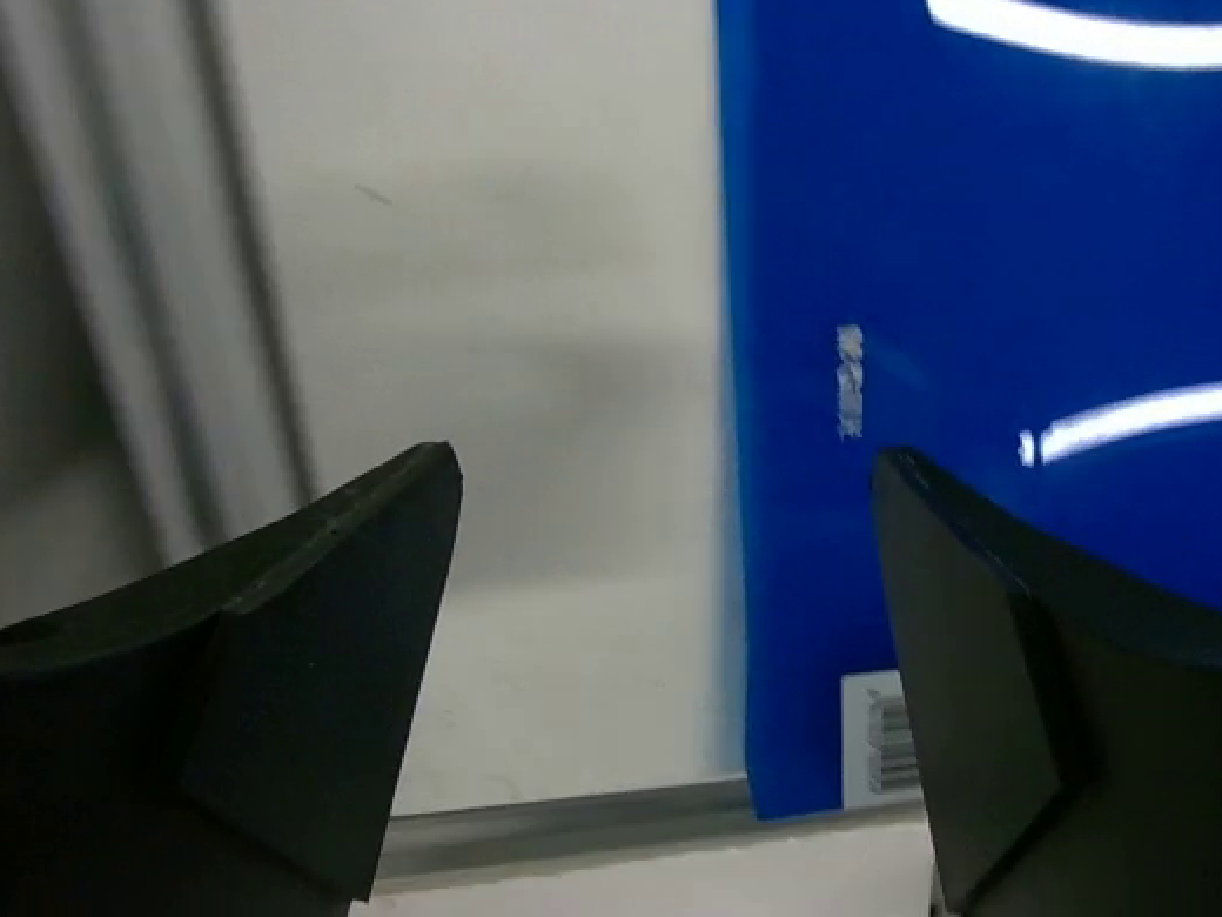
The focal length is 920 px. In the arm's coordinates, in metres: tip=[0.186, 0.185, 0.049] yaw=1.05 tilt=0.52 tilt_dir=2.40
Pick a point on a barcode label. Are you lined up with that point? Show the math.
Barcode label: pixel (873, 711)
Where the gripper would land: (641, 350)
Gap right in the picture: about 0.059 m
Gap up in the picture: about -0.108 m
Picture right, in the arm's axes = (cos(yaw), sin(yaw)) = (cos(1.05), sin(1.05)) = (0.498, 0.867)
Picture up, in the arm's axes = (-sin(yaw), cos(yaw)) = (-0.867, 0.498)
Move = gap right * picture right + gap up * picture up = 0.059 * (0.498, 0.867) + (-0.108) * (-0.867, 0.498) = (0.123, -0.003) m
Goal = tip + move = (0.186, 0.185) + (0.123, -0.003) = (0.309, 0.182) m
Length of the move = sqrt(0.123^2 + (-0.003)^2) = 0.123 m
Lined up (within 0.02 m)? 0.123 >= 0.02, so no
